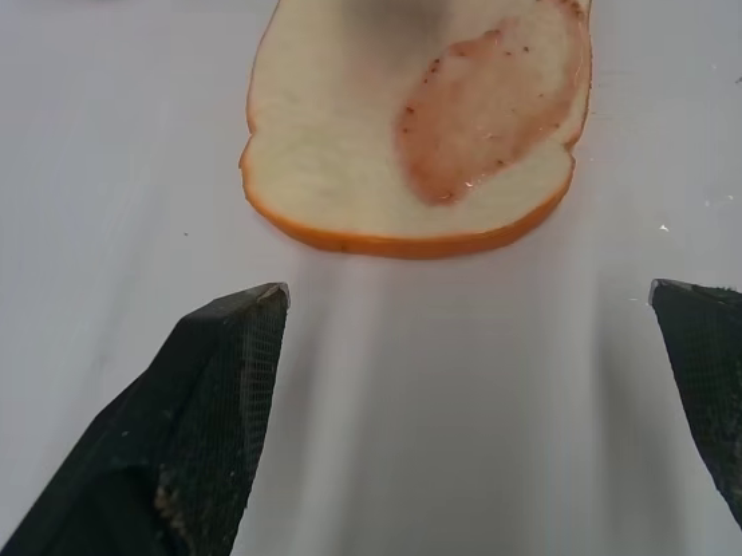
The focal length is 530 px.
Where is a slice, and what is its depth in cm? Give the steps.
Pixel: (417, 109)
Edge pixels: (250, 86), (587, 95)
Span in pixels = sqrt((587 - 250)^2 + (95 - 86)^2) = 337 px
Physical span: about 10.2 cm
Distance from the camera = focal length * physical span / span in pixels = 530 * 10.2 / 337 = 16.0 cm
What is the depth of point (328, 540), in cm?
12.7
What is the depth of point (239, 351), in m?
0.08
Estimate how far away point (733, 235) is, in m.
0.14
